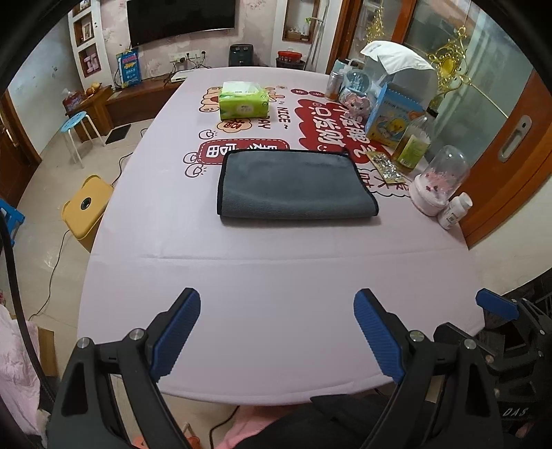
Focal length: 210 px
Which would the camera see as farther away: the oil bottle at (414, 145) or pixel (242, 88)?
pixel (242, 88)
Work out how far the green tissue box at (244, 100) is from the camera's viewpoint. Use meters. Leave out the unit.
0.48
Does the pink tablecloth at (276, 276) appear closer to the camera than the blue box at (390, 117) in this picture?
yes
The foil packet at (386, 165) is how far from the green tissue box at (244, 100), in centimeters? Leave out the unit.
41
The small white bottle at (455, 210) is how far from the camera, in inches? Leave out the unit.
14
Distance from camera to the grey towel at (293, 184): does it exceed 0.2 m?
yes
